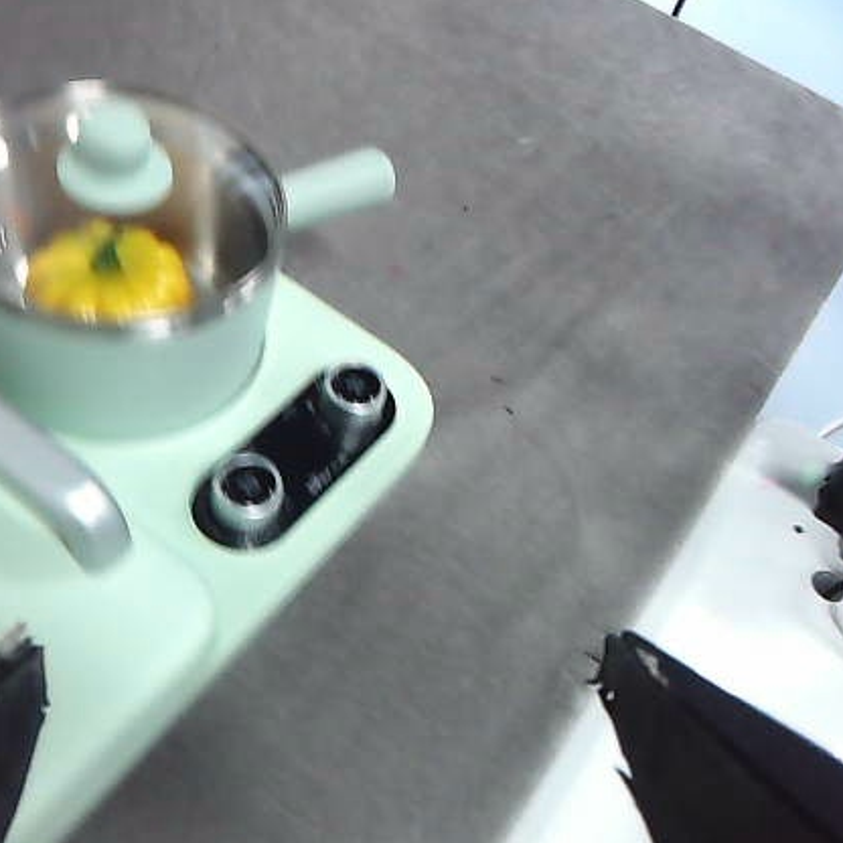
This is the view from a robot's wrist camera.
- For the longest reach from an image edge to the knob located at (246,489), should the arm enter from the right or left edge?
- right
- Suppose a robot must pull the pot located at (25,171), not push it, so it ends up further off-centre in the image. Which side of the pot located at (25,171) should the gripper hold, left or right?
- left
